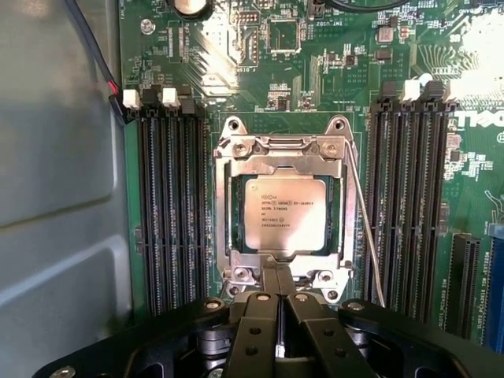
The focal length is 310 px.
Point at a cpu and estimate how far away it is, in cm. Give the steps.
Location: (283, 213)
Edge pixels: (244, 214), (326, 214)
Apparent size = 326 - 244 = 82 px
Real size ≈ 4.3 cm
Distance = focal length * real size / apparent size = 310 * 4.3 / 82 = 16.3 cm
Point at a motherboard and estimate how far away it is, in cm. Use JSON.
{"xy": [314, 71], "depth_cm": 16.1}
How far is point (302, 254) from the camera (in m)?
0.167
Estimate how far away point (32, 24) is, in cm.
11.3
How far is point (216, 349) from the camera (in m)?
0.100
